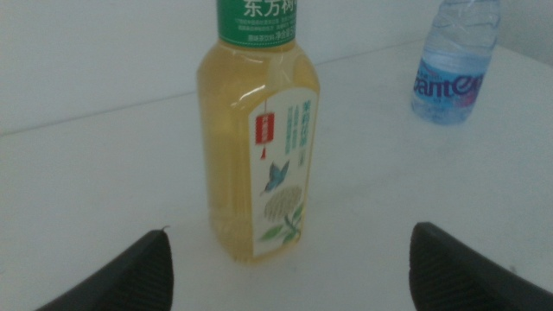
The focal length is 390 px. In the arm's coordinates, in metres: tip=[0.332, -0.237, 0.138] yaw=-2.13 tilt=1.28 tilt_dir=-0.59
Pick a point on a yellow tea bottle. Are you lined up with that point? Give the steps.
Yellow tea bottle: pixel (259, 148)
Where the gripper would land if lowered straight down: below the image
Error right in the image ≈ -0.010 m
Error up in the image ≈ 0.091 m
Image right, in the arm's axes = (cos(yaw), sin(yaw)) = (cos(-2.13), sin(-2.13)) = (-0.531, -0.848)
Image up, in the arm's axes = (-sin(yaw), cos(yaw)) = (0.848, -0.531)
Move = error right * image right + error up * image up = -0.010 * (-0.531, -0.848) + 0.091 * (0.848, -0.531) = (0.082, -0.040) m
Goal = tip + move = (0.332, -0.237) + (0.082, -0.040) = (0.414, -0.277) m
Length of the move = sqrt(0.082^2 + (-0.040)^2) = 0.091 m
Lined up (within 0.02 m)? 0.091 >= 0.02, so no
